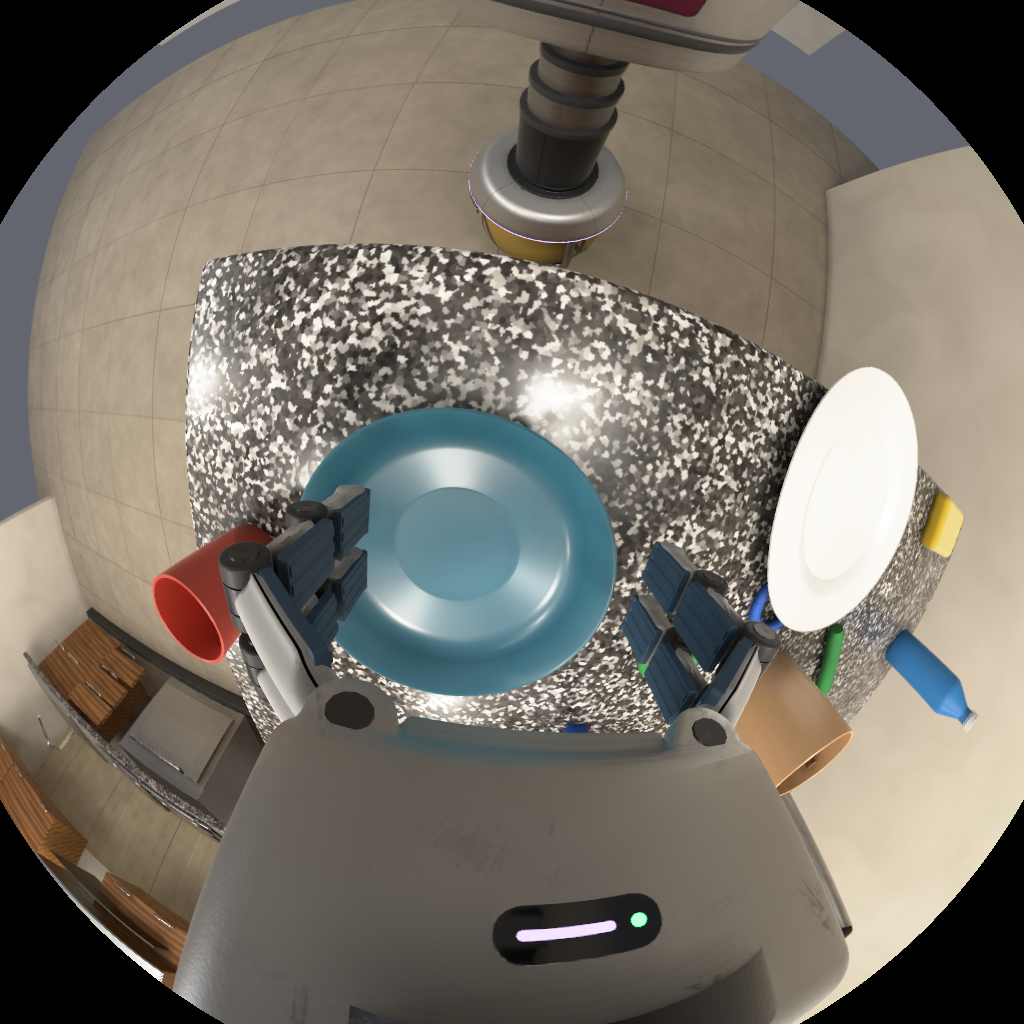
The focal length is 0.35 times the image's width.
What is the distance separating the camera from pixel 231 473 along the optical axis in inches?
8.00

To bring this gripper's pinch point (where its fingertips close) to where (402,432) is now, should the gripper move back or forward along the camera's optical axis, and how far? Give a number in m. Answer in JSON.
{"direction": "forward", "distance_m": 0.022}

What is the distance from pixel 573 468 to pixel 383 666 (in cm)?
17.2

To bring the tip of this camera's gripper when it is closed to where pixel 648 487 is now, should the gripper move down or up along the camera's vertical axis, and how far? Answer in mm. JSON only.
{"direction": "up", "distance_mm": 39}

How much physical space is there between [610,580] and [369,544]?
0.484ft

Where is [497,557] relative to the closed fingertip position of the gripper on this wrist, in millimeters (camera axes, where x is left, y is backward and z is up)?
(7, -76, -6)

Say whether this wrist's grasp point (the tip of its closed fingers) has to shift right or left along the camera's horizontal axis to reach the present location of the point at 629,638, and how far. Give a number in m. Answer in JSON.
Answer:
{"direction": "right", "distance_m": 0.055}

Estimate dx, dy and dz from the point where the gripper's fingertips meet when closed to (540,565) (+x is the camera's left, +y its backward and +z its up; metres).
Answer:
(-0.020, -0.074, -0.011)

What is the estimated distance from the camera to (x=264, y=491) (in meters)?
0.209

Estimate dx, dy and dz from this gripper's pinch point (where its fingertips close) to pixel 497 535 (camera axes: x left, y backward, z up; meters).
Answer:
(0.007, -0.071, 0.009)

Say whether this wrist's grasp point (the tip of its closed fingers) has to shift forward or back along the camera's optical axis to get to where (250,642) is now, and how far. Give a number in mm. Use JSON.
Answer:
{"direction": "back", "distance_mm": 71}

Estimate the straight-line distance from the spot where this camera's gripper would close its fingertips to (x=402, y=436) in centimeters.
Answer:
8.7

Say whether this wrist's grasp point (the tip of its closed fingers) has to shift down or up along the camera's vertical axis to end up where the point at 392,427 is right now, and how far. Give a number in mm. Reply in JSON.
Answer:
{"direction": "up", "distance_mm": 63}

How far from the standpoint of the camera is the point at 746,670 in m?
0.069

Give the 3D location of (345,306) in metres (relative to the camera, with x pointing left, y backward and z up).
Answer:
(0.100, -0.171, 0.123)

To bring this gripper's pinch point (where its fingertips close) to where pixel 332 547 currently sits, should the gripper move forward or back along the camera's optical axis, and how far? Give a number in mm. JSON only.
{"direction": "back", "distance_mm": 45}

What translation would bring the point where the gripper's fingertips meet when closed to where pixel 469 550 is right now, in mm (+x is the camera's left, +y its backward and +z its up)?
(25, -74, -1)

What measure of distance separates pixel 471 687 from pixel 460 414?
172 mm

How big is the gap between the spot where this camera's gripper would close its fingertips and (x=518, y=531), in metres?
0.071

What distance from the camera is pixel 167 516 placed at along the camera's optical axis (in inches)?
45.19
